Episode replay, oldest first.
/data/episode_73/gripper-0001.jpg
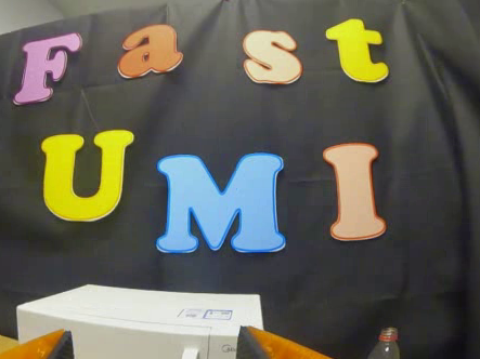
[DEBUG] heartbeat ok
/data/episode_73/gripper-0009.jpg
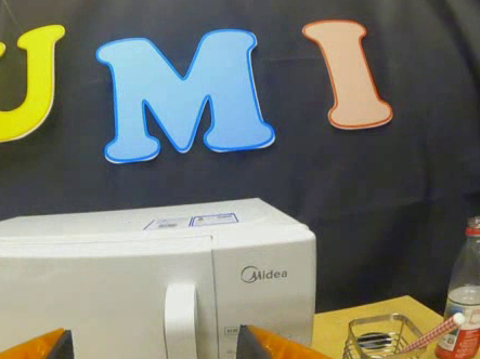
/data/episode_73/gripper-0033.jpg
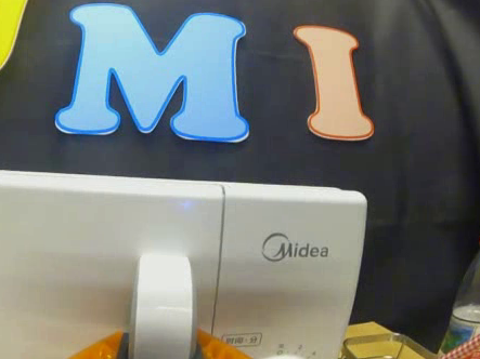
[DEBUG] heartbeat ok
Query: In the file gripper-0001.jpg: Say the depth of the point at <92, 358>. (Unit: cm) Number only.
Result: 44.3
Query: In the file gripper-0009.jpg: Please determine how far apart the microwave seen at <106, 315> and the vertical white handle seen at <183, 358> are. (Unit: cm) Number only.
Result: 6.8
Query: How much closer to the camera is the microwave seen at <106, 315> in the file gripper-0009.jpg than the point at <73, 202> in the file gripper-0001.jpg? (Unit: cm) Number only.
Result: 73.2
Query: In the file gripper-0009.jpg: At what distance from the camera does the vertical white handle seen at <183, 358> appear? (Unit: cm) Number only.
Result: 21.3
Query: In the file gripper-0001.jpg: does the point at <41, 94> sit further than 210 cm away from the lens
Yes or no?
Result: no
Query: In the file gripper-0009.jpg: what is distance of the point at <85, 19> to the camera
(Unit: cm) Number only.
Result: 69.9
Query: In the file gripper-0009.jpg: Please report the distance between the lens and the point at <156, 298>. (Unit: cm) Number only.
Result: 23.1
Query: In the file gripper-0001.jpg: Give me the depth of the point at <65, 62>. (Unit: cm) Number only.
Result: 109.6
